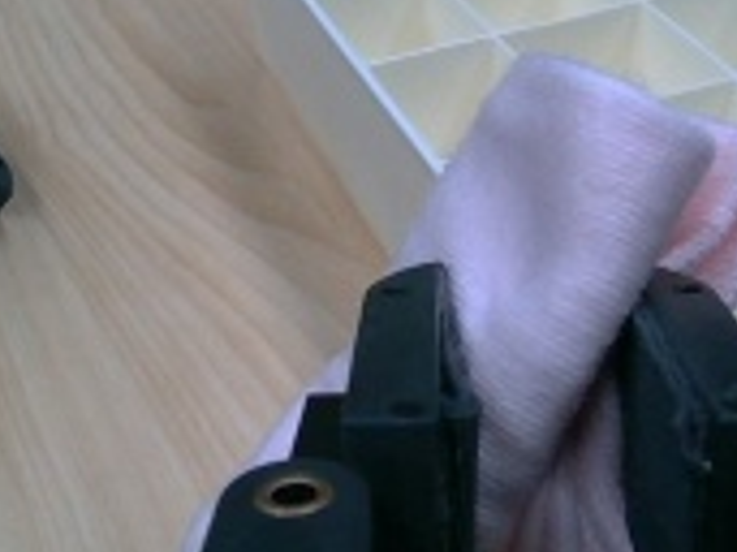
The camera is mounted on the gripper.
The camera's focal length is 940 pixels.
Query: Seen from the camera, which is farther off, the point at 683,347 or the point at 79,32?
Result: The point at 79,32
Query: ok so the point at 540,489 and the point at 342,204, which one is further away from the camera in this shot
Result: The point at 342,204
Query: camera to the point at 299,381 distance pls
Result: ~0.287 metres
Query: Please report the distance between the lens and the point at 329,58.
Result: ~0.294 metres
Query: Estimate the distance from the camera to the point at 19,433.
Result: ~0.278 metres
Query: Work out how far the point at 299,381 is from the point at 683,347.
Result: ~0.212 metres
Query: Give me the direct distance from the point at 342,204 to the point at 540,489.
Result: ~0.254 metres
